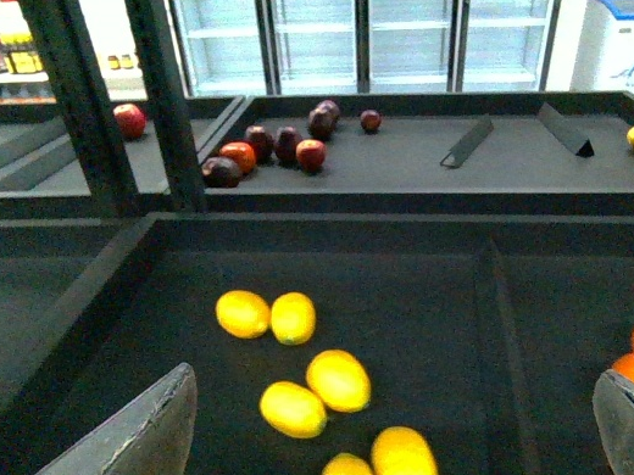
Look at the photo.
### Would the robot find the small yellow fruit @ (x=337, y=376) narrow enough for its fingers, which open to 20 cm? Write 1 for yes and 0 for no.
1

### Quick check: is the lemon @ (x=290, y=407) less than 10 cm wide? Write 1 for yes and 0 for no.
1

